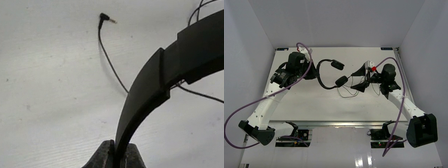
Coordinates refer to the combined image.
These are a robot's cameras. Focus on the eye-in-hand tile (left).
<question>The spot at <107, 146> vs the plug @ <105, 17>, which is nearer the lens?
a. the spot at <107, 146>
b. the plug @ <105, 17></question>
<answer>a</answer>
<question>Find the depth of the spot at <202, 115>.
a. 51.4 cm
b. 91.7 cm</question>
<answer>a</answer>
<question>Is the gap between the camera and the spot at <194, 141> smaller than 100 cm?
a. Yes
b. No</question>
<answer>a</answer>
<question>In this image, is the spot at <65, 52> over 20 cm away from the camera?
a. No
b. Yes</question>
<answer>b</answer>
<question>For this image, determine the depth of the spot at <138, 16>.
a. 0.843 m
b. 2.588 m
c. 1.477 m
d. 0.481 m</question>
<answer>d</answer>
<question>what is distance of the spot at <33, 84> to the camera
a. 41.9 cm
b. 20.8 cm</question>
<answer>a</answer>
